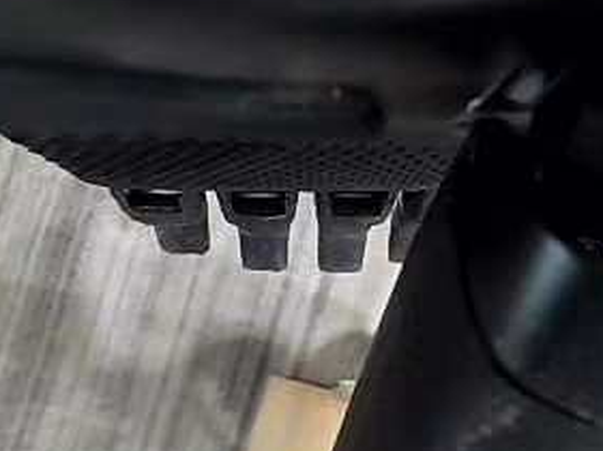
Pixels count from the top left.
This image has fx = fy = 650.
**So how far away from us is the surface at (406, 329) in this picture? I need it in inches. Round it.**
3 in

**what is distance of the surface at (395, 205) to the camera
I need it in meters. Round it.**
0.17 m

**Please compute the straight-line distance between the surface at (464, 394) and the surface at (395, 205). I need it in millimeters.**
92 mm

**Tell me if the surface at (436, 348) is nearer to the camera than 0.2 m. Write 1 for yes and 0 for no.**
1

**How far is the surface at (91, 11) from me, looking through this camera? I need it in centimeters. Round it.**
6 cm

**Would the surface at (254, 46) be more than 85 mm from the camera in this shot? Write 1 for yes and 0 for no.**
0

